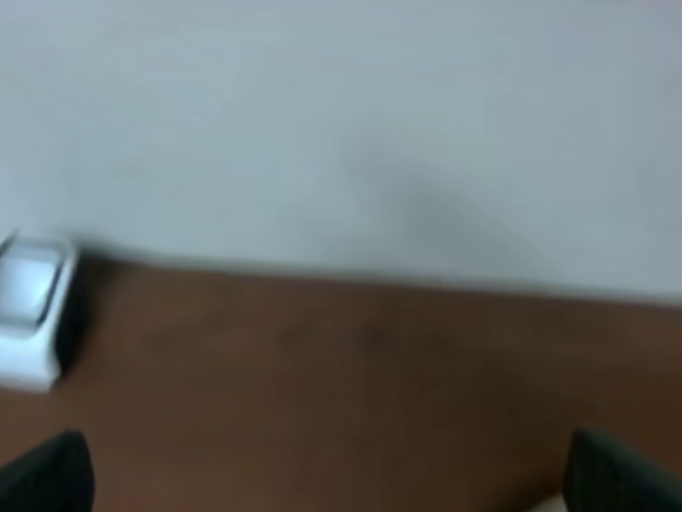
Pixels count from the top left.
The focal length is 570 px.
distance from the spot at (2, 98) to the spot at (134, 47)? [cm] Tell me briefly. As the crow flies, the spot at (2, 98) to the spot at (134, 47) is 14.5 centimetres.
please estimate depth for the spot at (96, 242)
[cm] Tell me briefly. The estimated depth of the spot at (96, 242) from the camera is 64.6 centimetres.
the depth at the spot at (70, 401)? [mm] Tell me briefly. The distance between the lens and the spot at (70, 401) is 547 millimetres.
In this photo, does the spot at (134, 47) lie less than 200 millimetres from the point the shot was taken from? No
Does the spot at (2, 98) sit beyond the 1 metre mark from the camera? No
